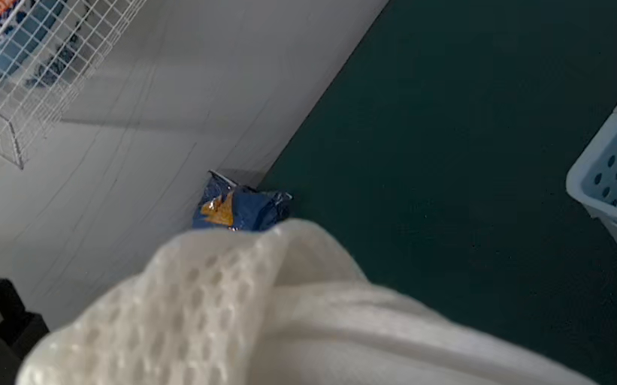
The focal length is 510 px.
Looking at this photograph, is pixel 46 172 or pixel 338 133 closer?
pixel 46 172

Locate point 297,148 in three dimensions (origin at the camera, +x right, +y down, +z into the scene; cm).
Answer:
(-2.0, -5.9, 73.8)

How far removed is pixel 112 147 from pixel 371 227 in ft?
1.123

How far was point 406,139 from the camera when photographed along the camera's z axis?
629 mm

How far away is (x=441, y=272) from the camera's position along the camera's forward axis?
0.515 meters

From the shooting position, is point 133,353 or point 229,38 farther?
point 229,38

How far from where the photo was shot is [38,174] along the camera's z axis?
0.590m

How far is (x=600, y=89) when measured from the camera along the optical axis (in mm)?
530

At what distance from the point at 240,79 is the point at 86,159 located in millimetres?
238

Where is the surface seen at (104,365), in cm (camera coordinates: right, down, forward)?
(-3.3, 2.6, 7.7)

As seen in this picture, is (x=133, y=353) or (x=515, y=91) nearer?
(x=133, y=353)

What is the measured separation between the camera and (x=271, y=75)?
0.734 metres

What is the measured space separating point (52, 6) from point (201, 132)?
299mm

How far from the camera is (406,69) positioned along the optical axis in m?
0.698

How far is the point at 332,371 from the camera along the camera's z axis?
0.293ft

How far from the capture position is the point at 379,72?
0.726 meters

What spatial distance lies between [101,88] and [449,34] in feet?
1.457
